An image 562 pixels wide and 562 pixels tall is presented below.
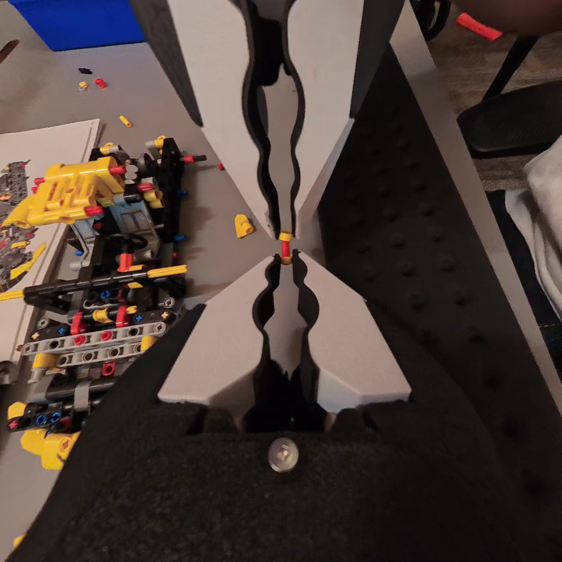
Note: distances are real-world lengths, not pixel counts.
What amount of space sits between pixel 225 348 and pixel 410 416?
2.02 inches

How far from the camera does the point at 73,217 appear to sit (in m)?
0.15

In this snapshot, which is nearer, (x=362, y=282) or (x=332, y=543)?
(x=332, y=543)

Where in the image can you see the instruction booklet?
[14, 200]

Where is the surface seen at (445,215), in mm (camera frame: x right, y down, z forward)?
(111, -44, 168)

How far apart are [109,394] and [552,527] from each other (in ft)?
0.57

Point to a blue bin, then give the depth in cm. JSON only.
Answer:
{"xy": [67, 4], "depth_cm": 32.4}

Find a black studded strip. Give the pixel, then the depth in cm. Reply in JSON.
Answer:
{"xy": [397, 235], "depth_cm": 16.9}

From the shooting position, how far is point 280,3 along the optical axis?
9.8cm

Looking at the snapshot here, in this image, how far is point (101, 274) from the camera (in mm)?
168

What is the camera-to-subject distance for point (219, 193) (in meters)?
0.23

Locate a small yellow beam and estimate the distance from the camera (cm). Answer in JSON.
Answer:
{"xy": [285, 236], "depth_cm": 14.5}

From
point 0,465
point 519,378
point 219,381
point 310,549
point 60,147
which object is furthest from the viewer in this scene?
point 60,147

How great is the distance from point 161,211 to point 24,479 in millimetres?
182

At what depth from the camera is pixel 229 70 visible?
9.3 cm

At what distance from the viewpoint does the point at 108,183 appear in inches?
6.68

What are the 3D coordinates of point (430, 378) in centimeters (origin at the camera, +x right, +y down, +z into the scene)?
(4.0, 2.6, 6.8)

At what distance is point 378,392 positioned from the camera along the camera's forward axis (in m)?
0.07

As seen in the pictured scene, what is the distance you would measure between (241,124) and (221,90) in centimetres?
1.3

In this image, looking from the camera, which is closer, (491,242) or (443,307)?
(443,307)

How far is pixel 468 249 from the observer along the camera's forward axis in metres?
0.15
